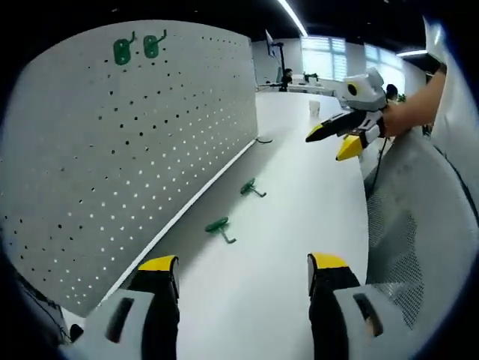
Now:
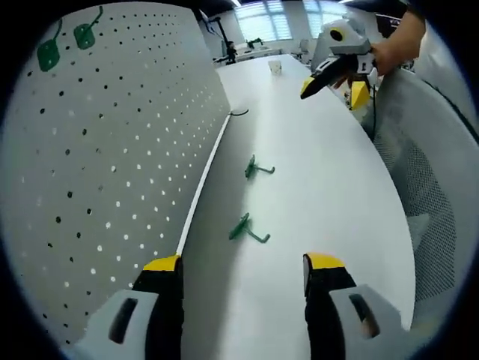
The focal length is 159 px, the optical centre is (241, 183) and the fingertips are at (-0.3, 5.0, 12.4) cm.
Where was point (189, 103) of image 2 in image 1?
[219, 121]
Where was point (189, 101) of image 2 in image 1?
[220, 119]
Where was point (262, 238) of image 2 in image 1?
[229, 240]
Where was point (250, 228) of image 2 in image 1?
[224, 230]
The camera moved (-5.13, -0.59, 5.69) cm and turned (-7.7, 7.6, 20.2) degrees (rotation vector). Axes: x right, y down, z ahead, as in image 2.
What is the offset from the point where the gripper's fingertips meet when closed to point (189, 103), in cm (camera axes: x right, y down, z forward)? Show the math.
In image 1: (219, 121)
Lens distortion: too large to triangulate
Estimated depth ≈ 25.7 cm
Right of the camera ≈ -9.6 cm
Down from the camera ≈ -14.7 cm
From the fingertips = (right, down, depth) − fingertips = (-9.6, -14.7, 25.7) − (-0.3, 5.0, 12.4) = (-9.3, -19.7, 13.3) cm
Between the fingers? no
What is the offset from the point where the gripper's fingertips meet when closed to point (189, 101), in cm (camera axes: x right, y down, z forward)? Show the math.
In image 1: (220, 119)
Lens distortion: too large to triangulate
Estimated depth ≈ 25.6 cm
Right of the camera ≈ -9.6 cm
Down from the camera ≈ -15.1 cm
From the fingertips = (right, down, depth) − fingertips = (-9.6, -15.1, 25.6) − (-0.3, 5.0, 12.4) = (-9.3, -20.1, 13.2) cm
Between the fingers? no
